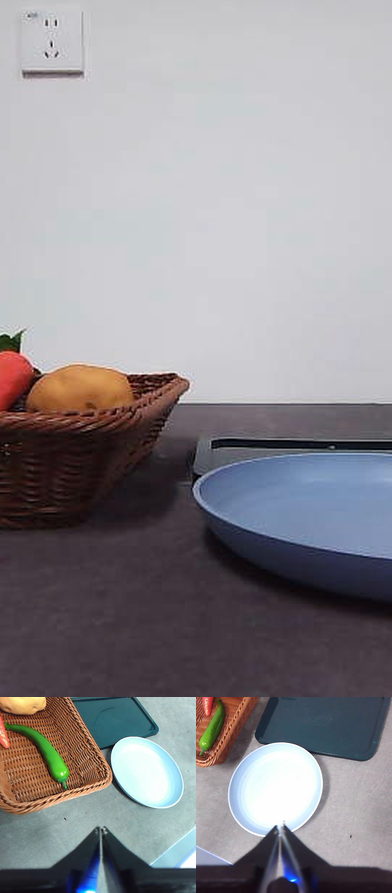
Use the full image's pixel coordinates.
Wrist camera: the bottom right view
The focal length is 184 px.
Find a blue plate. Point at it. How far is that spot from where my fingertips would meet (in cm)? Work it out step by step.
Where the fingertips would meet: pixel (281, 838), depth: about 12.3 cm
Blue plate: pixel (240, 816), depth: about 39.5 cm
Forward = object depth - fingertip depth = 39.5 - 12.3 = 27.2 cm
Right of the fingertips: about -8.6 cm
Down from the fingertips: about 1.7 cm
Straight-line distance = sqrt(forward^2 + right^2 + down^2) = sqrt(27.2^2 + (-8.6)^2 + 1.7^2) = 28.6 cm
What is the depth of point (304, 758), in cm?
37.8
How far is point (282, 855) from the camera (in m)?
0.12
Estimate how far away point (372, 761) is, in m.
0.35
